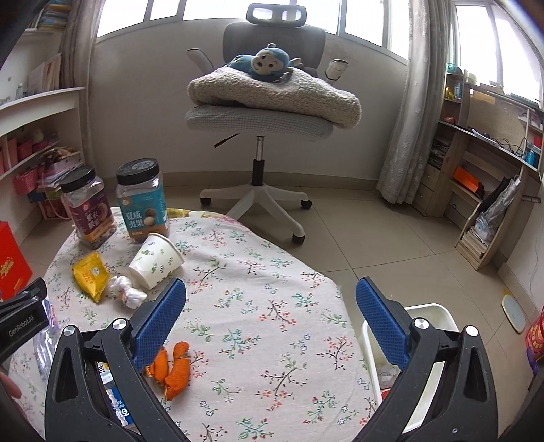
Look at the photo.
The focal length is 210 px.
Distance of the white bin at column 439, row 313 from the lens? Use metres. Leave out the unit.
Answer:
0.300
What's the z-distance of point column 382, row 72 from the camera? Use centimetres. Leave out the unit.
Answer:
102.6
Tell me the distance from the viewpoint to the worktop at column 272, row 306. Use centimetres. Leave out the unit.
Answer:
31.2
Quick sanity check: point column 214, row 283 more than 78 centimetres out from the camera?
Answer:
Nope
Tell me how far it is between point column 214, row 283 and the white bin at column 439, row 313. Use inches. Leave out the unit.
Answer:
17.9
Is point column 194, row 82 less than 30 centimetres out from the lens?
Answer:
Nope
